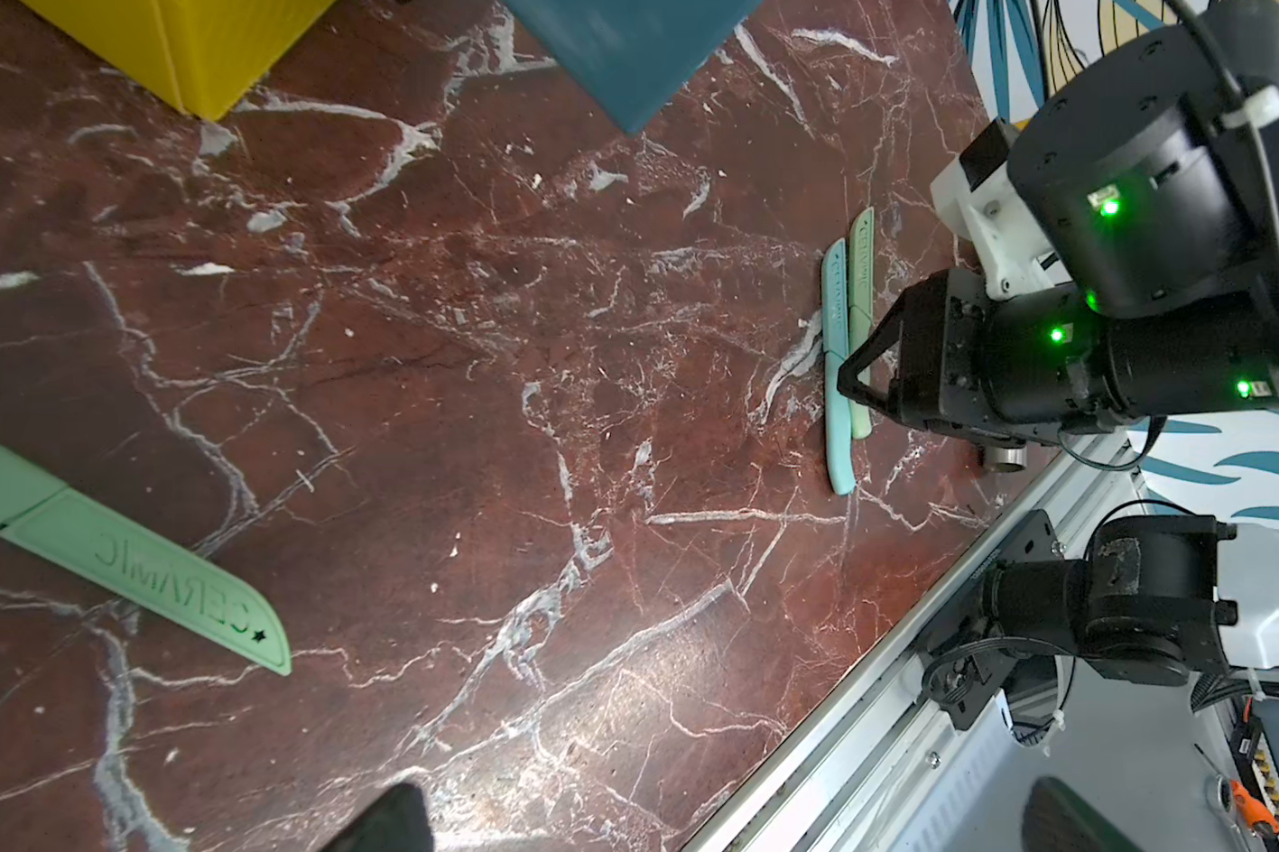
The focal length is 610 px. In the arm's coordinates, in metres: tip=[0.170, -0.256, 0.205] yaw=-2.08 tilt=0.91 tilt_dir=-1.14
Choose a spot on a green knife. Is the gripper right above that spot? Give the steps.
Green knife: at (48, 518)
Where the gripper would land: (438, 685)
Error right in the picture ≈ -0.118 m
Error up in the picture ≈ 0.055 m
Picture right, in the arm's axes = (cos(yaw), sin(yaw)) = (cos(-2.08), sin(-2.08)) = (-0.487, -0.873)
Picture up, in the arm's axes = (-sin(yaw), cos(yaw)) = (0.873, -0.487)
Move = error right · picture right + error up · picture up = -0.118 · (-0.487, -0.873) + 0.055 · (0.873, -0.487) = (0.105, 0.076) m
Goal = tip + move = (0.170, -0.256) + (0.105, 0.076) = (0.275, -0.180) m
Distance to move = √(0.105² + 0.076²) = 0.130 m
Lined up (within 0.02 m)? 0.130 ≥ 0.02, so no
